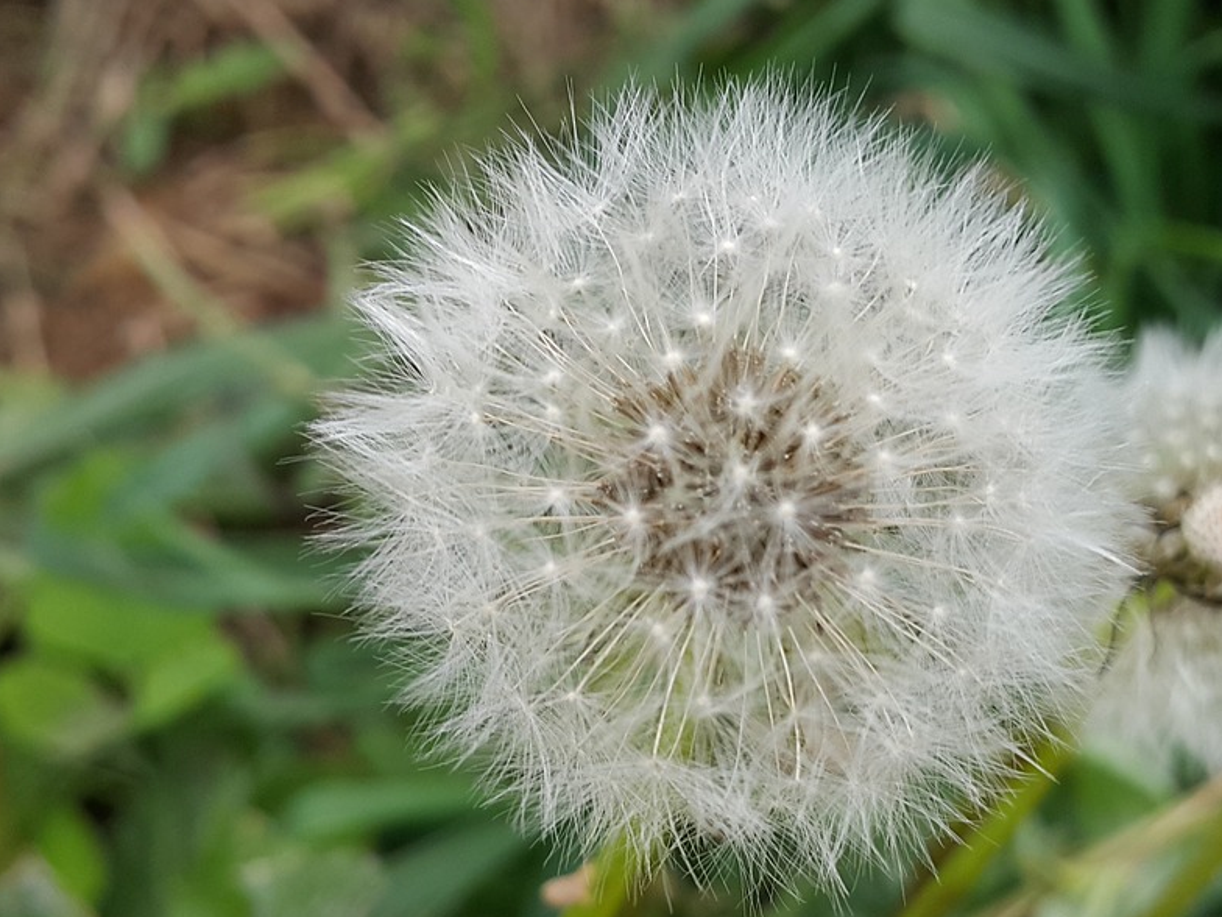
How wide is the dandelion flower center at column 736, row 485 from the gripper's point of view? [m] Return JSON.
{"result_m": 0.014}
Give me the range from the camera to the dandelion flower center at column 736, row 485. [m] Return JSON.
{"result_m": 0.098}
